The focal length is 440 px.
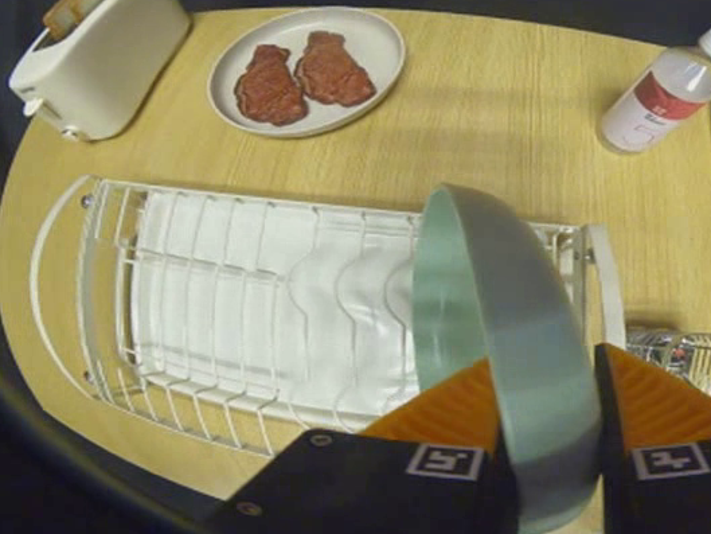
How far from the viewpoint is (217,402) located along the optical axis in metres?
0.37

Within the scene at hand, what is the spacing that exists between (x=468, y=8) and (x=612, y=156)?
11.40 inches

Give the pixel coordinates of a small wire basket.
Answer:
(706, 359)

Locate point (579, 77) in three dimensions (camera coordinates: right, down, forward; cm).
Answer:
(21.4, -22.1, 36.2)

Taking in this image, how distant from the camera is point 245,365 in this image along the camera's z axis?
0.37m

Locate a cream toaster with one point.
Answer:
[101,53]

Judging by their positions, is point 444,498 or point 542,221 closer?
point 444,498

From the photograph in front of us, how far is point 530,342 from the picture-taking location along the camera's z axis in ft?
0.31

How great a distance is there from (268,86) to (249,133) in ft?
0.18

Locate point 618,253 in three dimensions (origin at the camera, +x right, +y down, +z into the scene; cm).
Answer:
(23.0, -0.9, 33.9)

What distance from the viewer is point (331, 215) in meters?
0.37

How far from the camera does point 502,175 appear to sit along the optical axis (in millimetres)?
367

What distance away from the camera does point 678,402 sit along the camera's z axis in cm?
8.4

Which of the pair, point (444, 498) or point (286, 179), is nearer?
point (444, 498)

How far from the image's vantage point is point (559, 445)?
0.285ft

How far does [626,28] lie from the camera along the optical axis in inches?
15.36

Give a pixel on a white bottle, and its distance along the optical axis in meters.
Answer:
(665, 93), 0.237 meters

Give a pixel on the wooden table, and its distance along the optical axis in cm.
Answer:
(511, 104), 37.3 cm

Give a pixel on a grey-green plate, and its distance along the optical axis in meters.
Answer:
(506, 332), 0.097 meters

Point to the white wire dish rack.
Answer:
[215, 304]

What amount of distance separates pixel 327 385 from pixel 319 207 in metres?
0.17

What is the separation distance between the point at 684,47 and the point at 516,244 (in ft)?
0.87

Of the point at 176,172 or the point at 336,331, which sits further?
the point at 176,172
